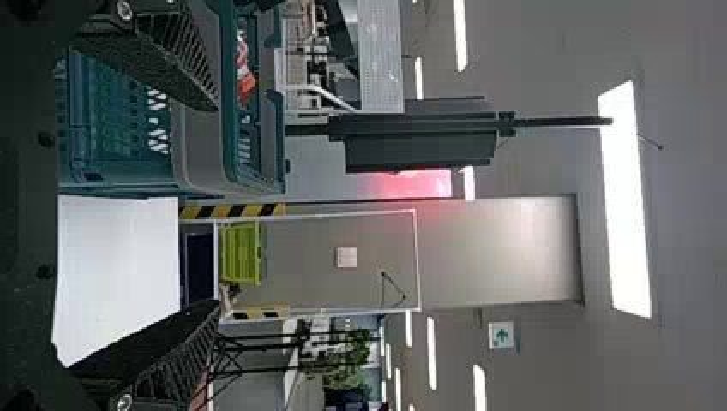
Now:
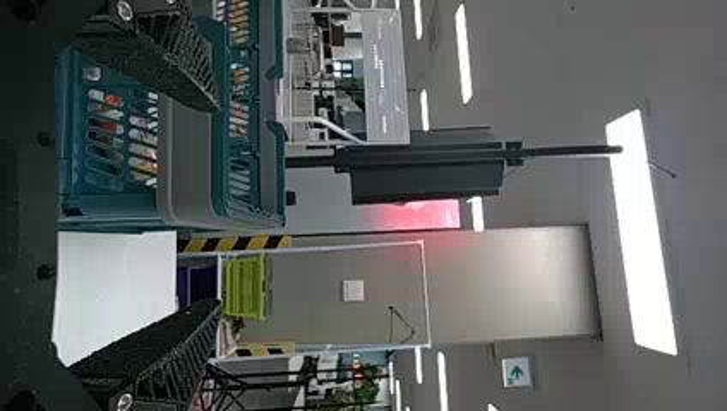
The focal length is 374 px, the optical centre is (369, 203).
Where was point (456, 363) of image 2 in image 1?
[445, 327]
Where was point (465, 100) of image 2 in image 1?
[460, 68]
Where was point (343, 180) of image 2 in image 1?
[337, 149]
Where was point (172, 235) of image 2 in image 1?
[173, 201]
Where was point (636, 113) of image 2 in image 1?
[629, 85]
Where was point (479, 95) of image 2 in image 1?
[474, 64]
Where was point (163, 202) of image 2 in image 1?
[178, 168]
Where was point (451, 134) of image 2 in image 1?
[445, 103]
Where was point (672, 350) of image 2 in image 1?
[647, 314]
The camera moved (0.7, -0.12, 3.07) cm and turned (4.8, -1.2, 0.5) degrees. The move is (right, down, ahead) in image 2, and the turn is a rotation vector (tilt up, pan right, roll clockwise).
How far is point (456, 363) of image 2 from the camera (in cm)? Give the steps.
Same point in image 1: (445, 327)
Lens distortion: small
Without the rotation = (445, 327) rotated by (-4.8, 1.2, -0.5) degrees = (457, 363)
Parallax in x = 457 - 456 = 1 px, too small to triangulate
Depth ≈ 493.7 cm
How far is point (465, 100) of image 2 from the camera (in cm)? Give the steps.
Same point in image 1: (460, 68)
Lens distortion: small
Without the rotation = (460, 68) rotated by (-4.8, 1.2, -0.5) degrees = (465, 101)
Parallax in y = 101 - 100 = 1 px, too small to triangulate
Depth ≈ 471.7 cm
